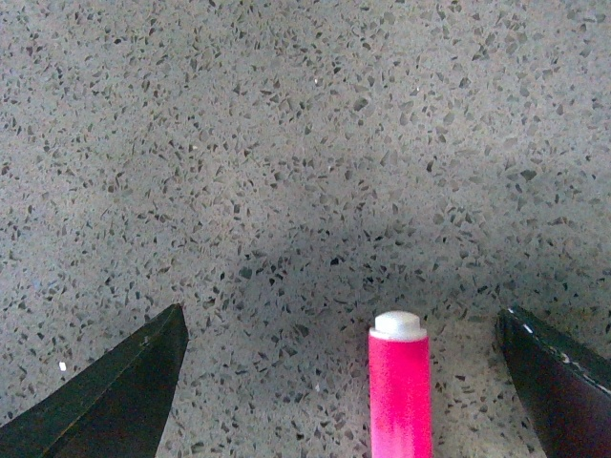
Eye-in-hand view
Operator: Tell me how far the end effector's fingertips are from the pink pen. I need it in m. A rough figure will do.
Robot: 0.02 m
